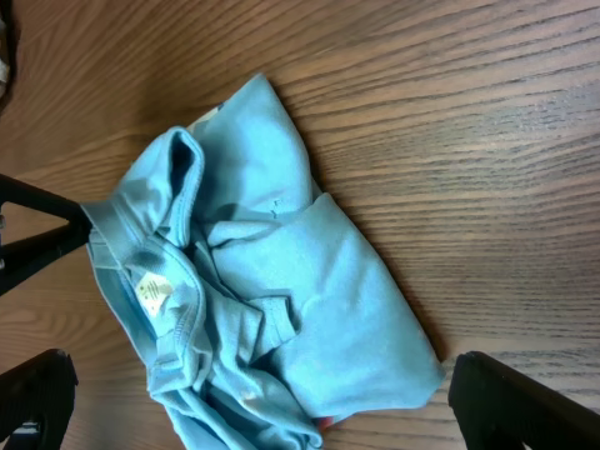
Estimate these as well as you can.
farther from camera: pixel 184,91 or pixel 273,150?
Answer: pixel 184,91
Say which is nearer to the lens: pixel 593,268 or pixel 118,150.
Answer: pixel 593,268
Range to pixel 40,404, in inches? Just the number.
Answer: 3.0
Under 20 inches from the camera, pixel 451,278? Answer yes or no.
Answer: Yes.
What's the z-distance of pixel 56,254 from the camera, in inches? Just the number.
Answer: 8.4
